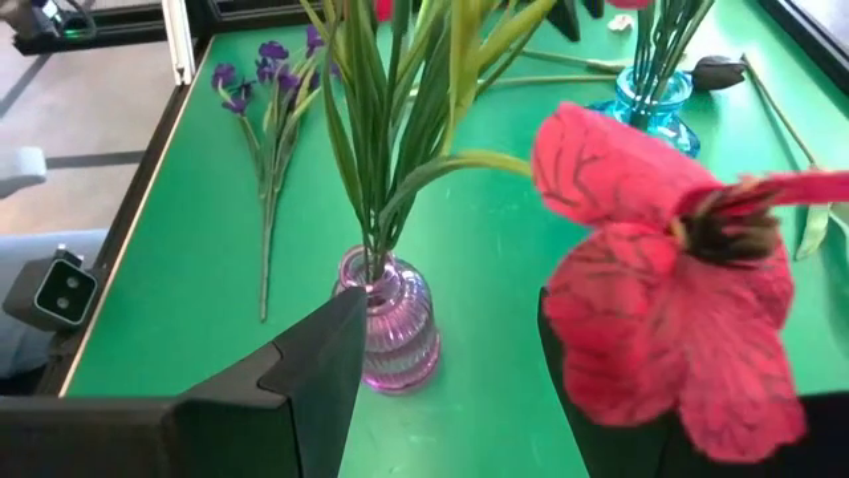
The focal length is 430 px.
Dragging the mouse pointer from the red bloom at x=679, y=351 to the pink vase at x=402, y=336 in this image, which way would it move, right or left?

left

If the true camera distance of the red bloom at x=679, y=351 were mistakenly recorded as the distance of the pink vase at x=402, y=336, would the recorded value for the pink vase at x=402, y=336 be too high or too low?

too low

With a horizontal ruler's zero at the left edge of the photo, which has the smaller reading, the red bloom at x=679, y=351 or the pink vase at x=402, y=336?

the pink vase

